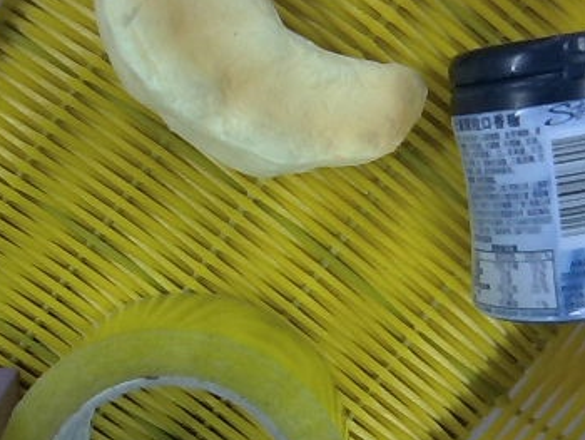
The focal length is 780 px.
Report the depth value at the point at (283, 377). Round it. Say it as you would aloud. Twenty-two centimetres.
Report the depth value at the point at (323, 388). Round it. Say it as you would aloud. Twenty-four centimetres.
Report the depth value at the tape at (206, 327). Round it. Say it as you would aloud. Twenty-three centimetres.
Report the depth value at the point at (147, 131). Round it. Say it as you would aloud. Twenty-six centimetres.
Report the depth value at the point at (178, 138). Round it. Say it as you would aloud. Twenty-six centimetres.
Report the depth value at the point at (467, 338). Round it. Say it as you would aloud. Twenty-seven centimetres.
